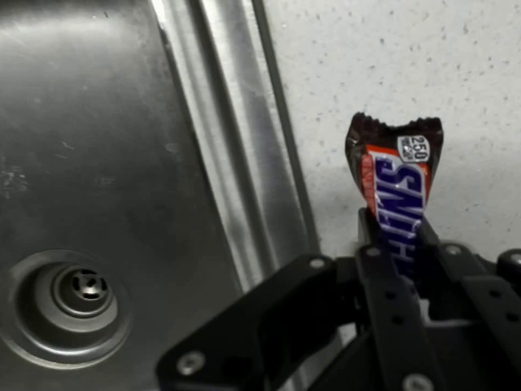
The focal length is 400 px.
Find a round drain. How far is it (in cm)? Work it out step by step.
Pixel: (61, 306)
Edge pixels: (25, 259), (97, 362)
Span in the image = √((97 − 25)² + (362 − 259)²) = 126 px
Actual span ≈ 11.5 cm
Depth = focal length × actual span ÷ span in the image = 400 × 11.5 ÷ 126 = 36.5 cm
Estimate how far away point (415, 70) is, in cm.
22.0
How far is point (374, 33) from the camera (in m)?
0.212
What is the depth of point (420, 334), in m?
0.083
